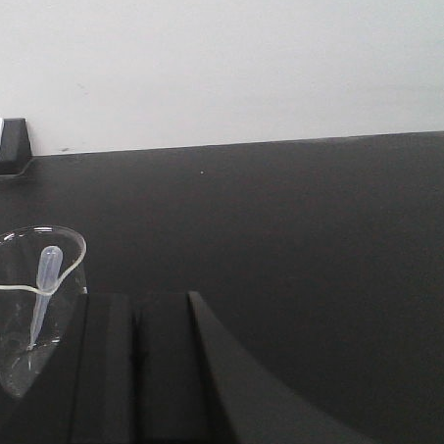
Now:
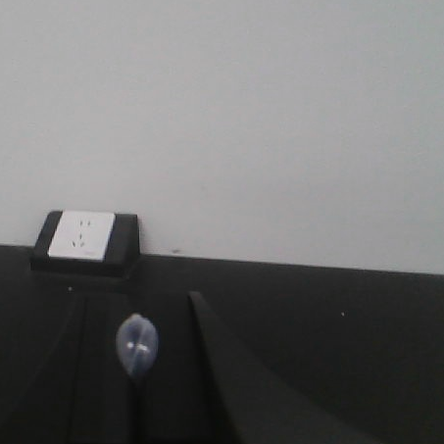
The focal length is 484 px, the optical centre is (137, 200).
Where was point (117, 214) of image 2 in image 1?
[5, 118]
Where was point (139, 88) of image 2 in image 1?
out of view
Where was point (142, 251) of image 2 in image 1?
[34, 153]
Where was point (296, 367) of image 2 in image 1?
[166, 207]
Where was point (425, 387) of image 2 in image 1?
[260, 204]
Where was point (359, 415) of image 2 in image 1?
[211, 225]
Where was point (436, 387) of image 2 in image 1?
[268, 203]
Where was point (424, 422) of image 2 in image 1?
[257, 222]
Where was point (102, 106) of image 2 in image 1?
out of view
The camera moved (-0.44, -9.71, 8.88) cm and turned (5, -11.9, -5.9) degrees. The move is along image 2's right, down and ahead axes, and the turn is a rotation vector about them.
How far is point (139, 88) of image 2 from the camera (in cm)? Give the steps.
Match in image 1: out of view, so can't triangulate
Estimated depth ~ 69.0 cm
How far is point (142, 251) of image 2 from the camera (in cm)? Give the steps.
Match in image 1: (34, 153)
Lens distortion: small
Without the rotation = (34, 153) rotated by (-5, 11.9, 5.9) degrees = (139, 191)
Shift in y = 191 - 251 = -60 px
Pixels from centre = 191 - 200 = -9 px
Depth = (focal length * move down - pixels from centre * move ahead) / shift = (484 * (-9.71) - (-9) * 8.88) / (-60) = (-4699.64 - (-79.92)) / (-60) = -4619.72 / (-60) = 77.0 cm
